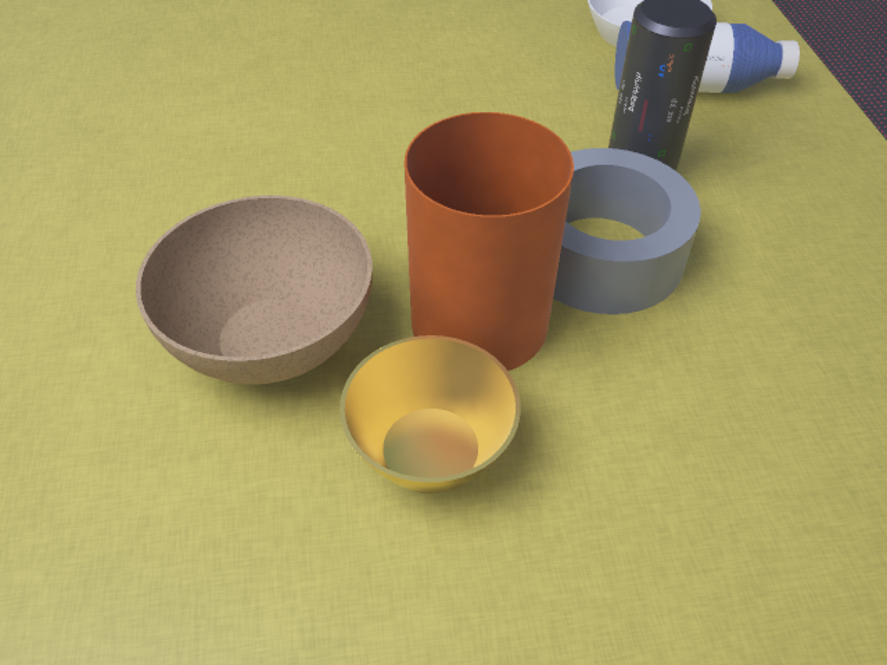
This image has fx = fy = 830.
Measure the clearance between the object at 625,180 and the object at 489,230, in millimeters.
6

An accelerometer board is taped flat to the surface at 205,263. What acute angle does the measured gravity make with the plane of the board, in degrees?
31

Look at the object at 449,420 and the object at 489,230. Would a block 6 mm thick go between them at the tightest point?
yep

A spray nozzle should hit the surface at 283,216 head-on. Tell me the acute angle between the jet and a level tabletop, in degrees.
13

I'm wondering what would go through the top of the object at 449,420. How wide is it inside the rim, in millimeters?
90

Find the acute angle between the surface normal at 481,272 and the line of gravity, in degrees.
90

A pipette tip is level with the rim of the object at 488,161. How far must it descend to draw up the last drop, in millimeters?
123

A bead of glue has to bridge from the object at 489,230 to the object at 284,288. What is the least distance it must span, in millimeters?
22

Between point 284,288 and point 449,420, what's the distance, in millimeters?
145

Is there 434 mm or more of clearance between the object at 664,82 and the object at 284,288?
nope

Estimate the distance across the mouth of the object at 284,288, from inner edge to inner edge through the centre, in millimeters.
128

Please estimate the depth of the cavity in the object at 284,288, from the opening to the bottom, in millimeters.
57

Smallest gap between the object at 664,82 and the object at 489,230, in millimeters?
124

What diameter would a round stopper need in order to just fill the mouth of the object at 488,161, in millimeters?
87

